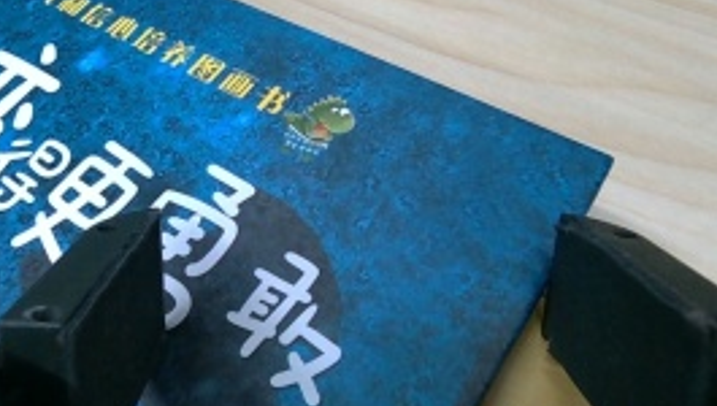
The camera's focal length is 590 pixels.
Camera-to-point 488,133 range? 113 millimetres
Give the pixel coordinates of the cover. 131,125
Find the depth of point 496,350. 89 millimetres
